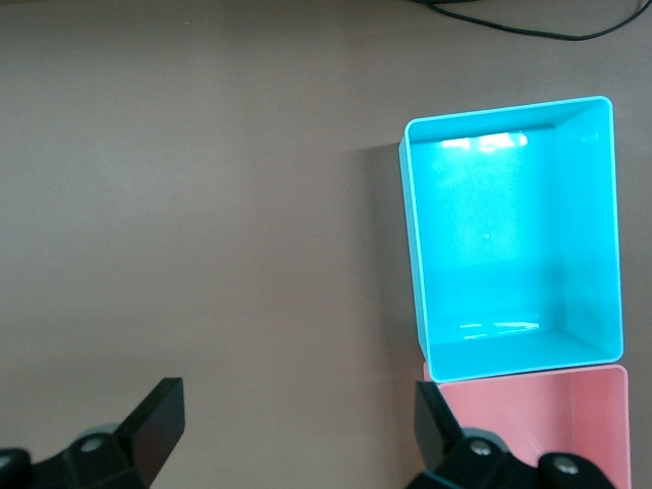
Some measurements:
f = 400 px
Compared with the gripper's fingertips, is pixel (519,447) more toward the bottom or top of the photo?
bottom
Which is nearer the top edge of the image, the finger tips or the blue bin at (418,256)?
the blue bin at (418,256)
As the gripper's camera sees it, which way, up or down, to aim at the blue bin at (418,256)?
up
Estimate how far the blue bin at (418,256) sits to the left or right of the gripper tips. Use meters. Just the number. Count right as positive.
0.123
